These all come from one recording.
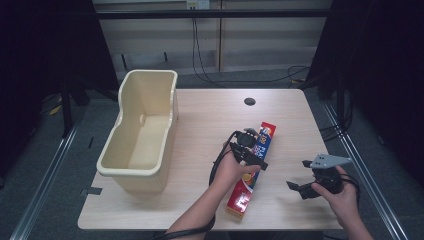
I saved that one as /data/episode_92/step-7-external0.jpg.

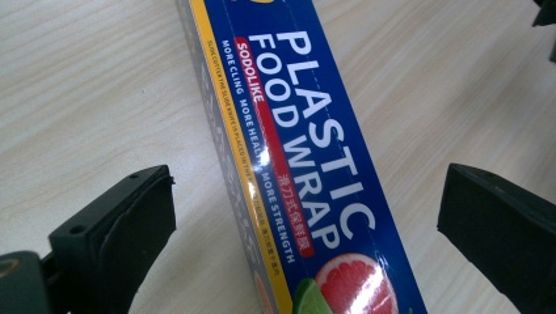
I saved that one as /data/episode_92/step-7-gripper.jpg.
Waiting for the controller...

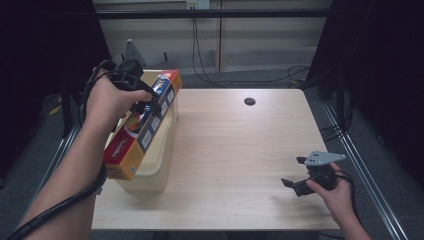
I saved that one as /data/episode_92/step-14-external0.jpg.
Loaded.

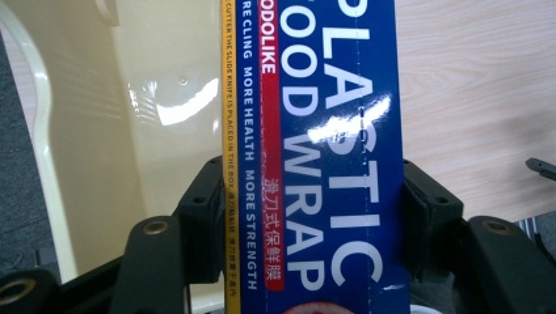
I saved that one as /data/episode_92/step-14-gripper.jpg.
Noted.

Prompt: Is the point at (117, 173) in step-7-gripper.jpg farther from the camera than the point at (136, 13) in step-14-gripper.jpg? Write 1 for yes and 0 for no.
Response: 0

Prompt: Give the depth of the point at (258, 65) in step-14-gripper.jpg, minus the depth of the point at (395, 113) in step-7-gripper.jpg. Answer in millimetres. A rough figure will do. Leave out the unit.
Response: -98

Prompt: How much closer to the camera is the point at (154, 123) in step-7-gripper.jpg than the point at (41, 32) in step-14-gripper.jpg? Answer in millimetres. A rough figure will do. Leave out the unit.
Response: 57

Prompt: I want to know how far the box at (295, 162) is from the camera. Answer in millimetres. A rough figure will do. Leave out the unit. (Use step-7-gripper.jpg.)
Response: 101

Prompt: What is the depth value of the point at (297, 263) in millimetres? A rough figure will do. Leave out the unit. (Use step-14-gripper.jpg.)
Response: 79

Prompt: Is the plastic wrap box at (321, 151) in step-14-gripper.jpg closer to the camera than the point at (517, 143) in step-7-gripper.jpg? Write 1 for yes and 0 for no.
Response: 1

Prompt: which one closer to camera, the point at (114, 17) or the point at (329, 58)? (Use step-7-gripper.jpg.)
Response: point at (329, 58)

